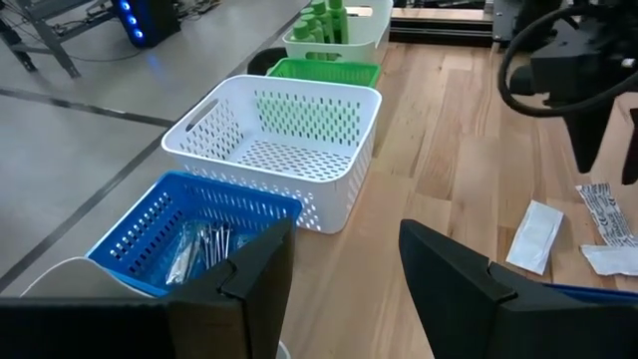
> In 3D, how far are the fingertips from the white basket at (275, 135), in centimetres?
Roughly 33.8 centimetres
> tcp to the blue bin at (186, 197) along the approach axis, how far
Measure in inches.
Roughly 8.4 inches
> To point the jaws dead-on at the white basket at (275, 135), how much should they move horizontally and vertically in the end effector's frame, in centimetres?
Left by 7.1 centimetres, down by 3.3 centimetres
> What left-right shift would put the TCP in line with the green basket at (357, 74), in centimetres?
Right by 4.0 centimetres
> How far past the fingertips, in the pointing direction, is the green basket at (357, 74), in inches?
Roughly 15.0 inches
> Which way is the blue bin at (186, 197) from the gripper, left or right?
Left
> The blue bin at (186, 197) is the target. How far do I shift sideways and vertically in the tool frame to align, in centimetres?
Left by 15.0 centimetres, down by 7.5 centimetres
